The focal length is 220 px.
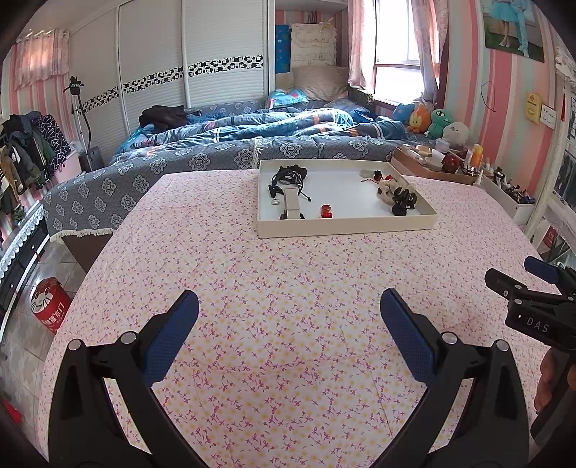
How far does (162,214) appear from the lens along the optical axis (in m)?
0.39

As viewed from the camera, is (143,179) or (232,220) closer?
(232,220)

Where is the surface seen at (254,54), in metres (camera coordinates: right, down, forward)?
(-0.374, -1.993, 1.939)

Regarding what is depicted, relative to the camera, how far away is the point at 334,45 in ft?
6.48

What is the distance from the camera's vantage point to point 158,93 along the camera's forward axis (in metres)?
2.02

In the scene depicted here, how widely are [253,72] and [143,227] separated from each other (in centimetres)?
249.2

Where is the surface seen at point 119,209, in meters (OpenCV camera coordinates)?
(-0.745, -0.088, 0.781)

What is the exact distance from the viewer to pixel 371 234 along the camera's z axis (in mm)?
352

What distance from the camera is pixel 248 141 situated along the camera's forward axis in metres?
0.83

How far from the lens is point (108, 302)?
22.8 cm

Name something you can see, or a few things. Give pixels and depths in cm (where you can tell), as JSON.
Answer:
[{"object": "red drum", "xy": [50, 306]}, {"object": "white strap", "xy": [292, 201], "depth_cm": 35.7}, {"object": "cream scrunchie", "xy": [387, 187], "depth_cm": 42.0}, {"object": "white tray", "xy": [345, 226], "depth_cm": 33.9}, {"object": "small red clip", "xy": [327, 211], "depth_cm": 38.5}]

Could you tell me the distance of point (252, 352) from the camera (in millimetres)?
205

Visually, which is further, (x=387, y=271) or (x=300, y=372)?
(x=387, y=271)

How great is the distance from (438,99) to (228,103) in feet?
6.75

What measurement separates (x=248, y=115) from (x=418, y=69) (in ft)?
4.86

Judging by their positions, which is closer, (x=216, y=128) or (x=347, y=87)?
(x=216, y=128)

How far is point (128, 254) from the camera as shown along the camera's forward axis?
0.30m

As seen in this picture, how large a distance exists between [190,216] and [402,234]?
15.08 inches
